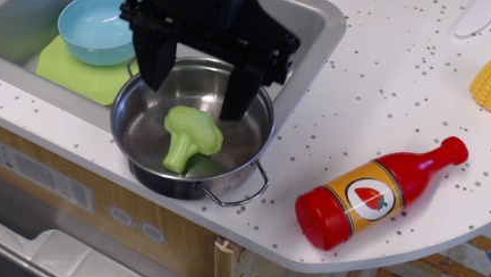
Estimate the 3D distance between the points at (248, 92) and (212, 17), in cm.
4.8
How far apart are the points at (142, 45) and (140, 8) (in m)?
0.021
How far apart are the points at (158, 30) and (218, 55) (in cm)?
3.5
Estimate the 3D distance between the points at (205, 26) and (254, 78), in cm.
3.8
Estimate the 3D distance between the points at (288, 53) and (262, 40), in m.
0.015
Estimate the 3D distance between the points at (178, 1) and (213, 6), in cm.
2.1
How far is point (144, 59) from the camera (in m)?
0.388
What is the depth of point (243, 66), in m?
0.359
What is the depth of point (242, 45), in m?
0.372
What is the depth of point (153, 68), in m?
0.394
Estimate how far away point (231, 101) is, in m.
0.381
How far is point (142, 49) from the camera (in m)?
0.382
